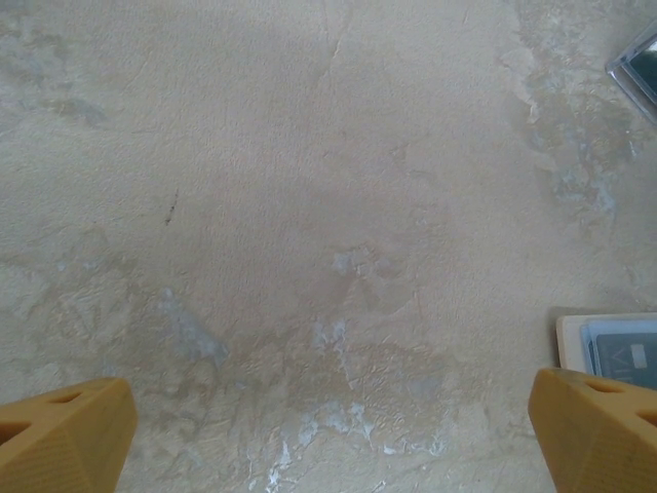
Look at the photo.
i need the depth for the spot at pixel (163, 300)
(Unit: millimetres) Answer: 151
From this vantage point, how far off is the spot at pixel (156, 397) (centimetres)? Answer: 14.2
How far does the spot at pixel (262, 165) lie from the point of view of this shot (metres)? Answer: 0.173
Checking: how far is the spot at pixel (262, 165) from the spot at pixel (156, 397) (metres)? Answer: 0.100
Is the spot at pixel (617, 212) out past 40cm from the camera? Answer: Nope.
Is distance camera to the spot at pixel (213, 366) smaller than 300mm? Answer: Yep.
